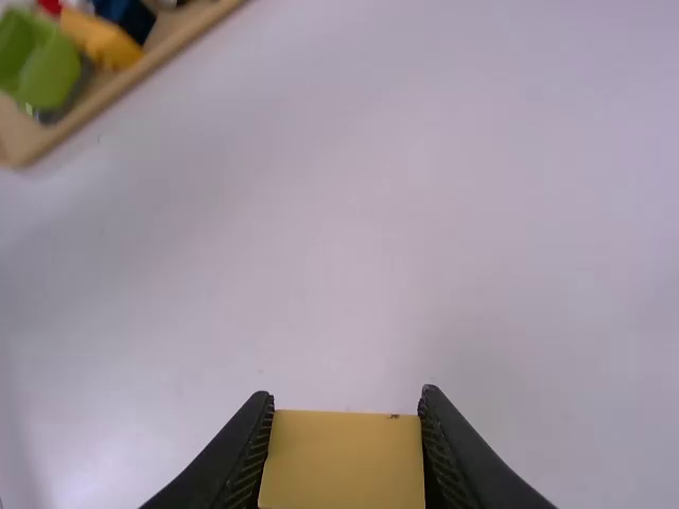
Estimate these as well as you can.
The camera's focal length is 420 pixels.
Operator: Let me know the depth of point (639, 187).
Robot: about 23.2 centimetres
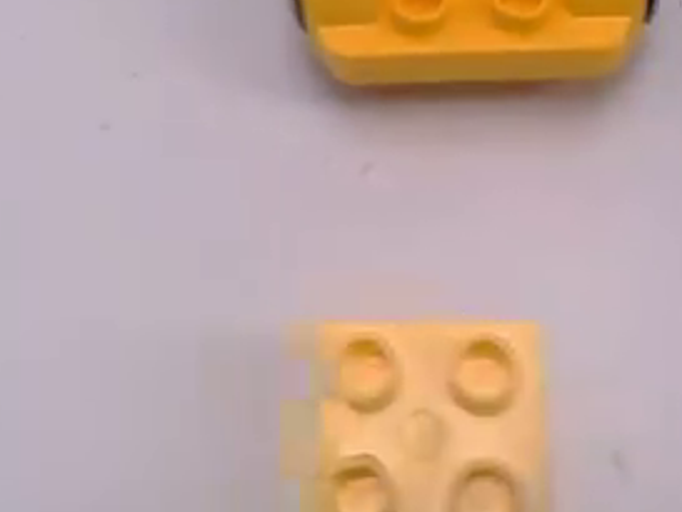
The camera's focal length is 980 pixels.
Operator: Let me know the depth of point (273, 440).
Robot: about 15.7 centimetres
